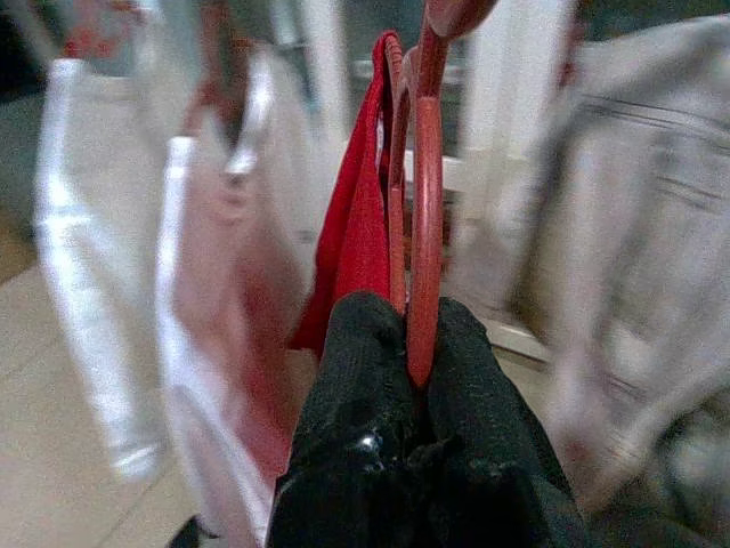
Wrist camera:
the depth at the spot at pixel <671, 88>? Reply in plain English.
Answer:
Measured from the camera, the spot at pixel <671, 88> is 26.2 cm away.
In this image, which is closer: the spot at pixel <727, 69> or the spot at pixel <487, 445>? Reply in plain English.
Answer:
Comparing how far the spot at pixel <727, 69> and the spot at pixel <487, 445> are from the camera, the nearer is the spot at pixel <487, 445>.
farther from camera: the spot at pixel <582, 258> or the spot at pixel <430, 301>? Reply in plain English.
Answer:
From the camera's viewpoint, the farther of the spot at pixel <582, 258> and the spot at pixel <430, 301> is the spot at pixel <582, 258>.
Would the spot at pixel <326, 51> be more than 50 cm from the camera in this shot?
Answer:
Yes
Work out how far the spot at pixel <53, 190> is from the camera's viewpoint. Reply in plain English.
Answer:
The distance from the camera to the spot at pixel <53, 190> is 26.3 cm.
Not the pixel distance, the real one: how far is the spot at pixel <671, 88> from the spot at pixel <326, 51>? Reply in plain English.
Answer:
The distance from the spot at pixel <671, 88> to the spot at pixel <326, 51> is 72.1 cm.
